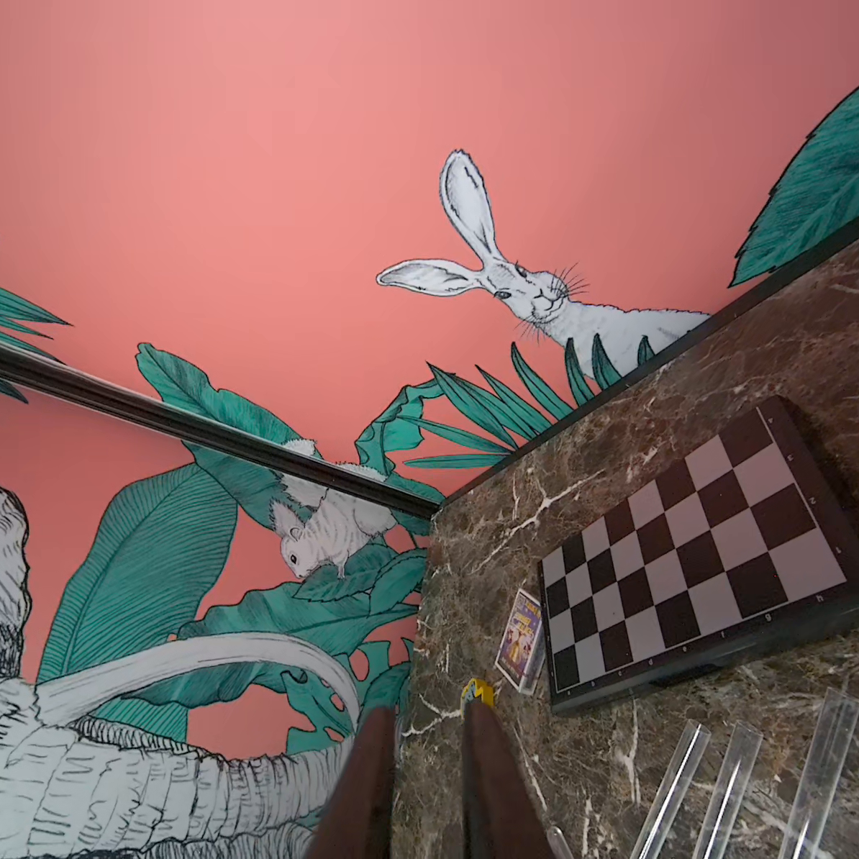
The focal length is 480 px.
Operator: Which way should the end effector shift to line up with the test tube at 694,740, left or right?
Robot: Going by the photo, right.
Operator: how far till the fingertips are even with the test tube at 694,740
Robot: 0.160 metres more.
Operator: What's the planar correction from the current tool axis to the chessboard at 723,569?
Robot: It's 0.206 metres to the right and 0.139 metres down.
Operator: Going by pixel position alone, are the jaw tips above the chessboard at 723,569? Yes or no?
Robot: No.
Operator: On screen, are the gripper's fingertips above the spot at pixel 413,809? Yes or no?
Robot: Yes.
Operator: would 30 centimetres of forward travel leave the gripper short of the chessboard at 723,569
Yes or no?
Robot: No.
